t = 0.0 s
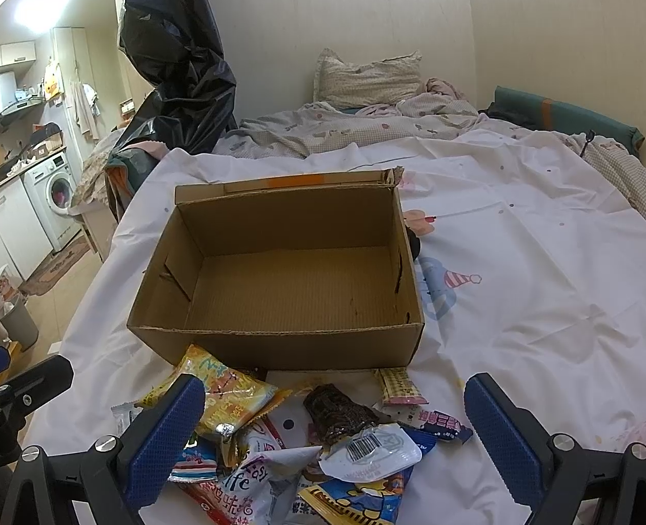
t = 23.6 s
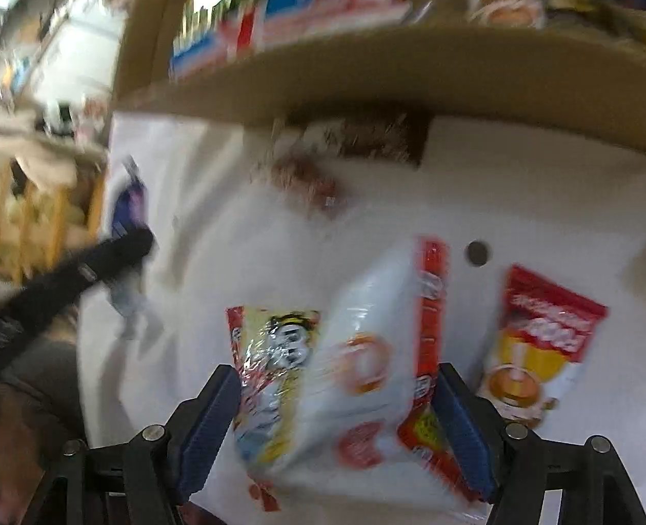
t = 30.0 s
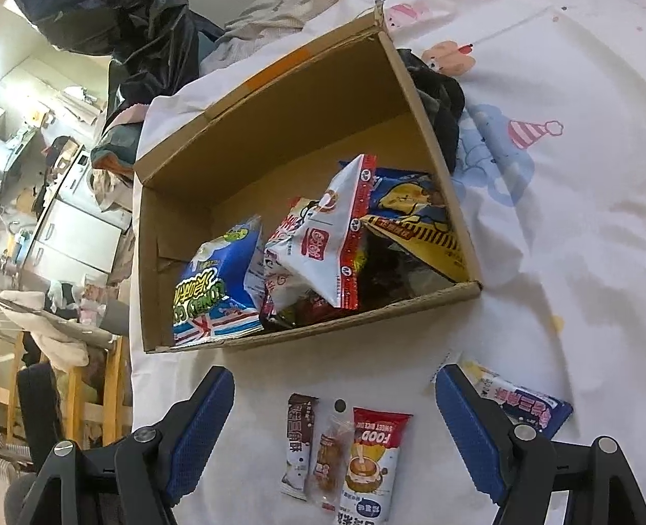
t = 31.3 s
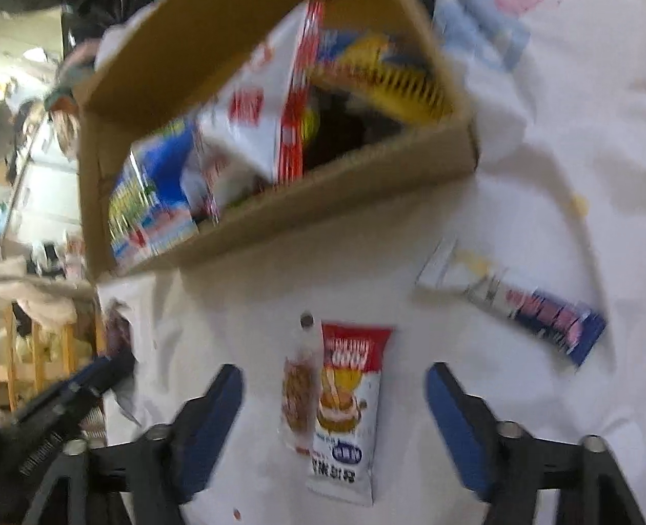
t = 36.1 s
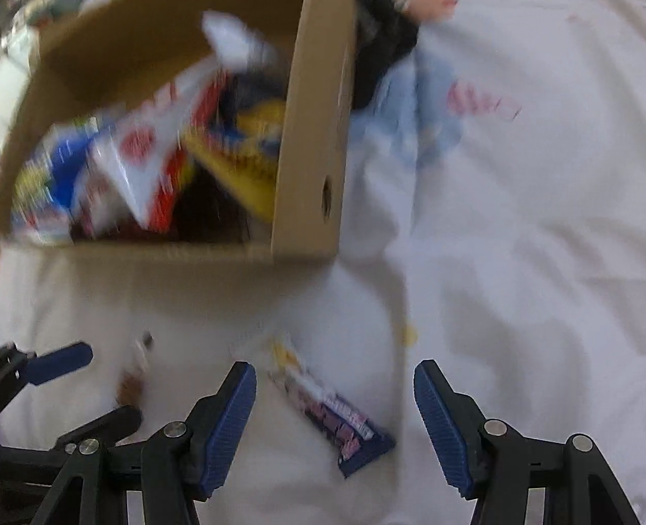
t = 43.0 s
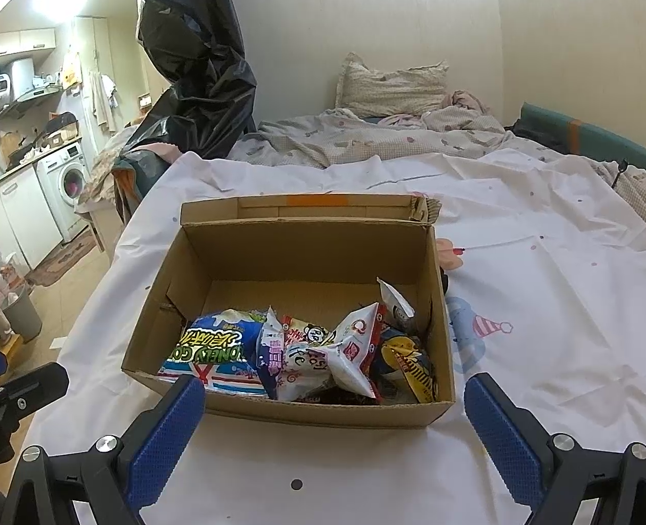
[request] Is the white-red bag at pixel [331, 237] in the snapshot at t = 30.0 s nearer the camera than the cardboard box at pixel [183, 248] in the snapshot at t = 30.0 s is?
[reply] yep
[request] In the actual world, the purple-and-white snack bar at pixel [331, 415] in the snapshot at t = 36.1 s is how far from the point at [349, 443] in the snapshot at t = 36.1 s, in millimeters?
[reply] 15 mm
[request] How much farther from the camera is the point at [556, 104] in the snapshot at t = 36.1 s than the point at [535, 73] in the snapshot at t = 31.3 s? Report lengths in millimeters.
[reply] 26 mm
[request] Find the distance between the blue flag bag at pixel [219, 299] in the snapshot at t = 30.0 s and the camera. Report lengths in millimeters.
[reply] 213 mm
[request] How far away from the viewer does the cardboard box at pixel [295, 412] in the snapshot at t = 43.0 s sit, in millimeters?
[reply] 229 mm
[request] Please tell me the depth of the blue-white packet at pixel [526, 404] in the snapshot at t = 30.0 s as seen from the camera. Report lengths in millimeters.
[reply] 136 mm
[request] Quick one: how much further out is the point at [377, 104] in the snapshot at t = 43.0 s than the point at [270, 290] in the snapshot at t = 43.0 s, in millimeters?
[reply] 1064 mm
